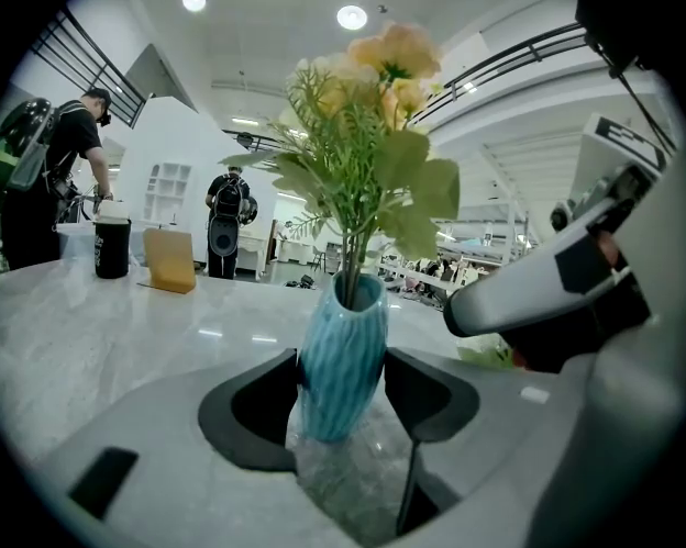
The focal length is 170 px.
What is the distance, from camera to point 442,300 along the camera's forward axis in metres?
2.14

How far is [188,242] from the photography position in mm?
242

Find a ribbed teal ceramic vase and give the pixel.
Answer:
[342, 353]

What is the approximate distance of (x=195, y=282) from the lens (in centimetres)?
28.7

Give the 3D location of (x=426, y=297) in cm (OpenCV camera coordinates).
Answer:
(113.2, 32.1, 213.4)

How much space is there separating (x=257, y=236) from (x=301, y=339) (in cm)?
329.4

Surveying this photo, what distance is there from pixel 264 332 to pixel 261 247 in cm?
288.4

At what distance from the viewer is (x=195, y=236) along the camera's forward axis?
2.46m

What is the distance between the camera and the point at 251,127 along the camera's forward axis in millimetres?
5203

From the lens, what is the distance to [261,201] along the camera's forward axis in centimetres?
290.8

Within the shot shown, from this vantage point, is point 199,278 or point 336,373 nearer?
point 336,373

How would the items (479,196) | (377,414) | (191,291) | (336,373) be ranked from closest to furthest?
(336,373) → (377,414) → (191,291) → (479,196)

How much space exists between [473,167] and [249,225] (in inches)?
158.60

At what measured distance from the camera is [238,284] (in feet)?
1.24

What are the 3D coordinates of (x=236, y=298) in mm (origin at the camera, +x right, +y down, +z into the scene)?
(-217, 51, 305)

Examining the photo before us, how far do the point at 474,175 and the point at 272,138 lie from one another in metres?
5.32

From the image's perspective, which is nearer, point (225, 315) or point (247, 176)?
point (225, 315)

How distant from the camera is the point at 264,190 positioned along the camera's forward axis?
2.90 meters
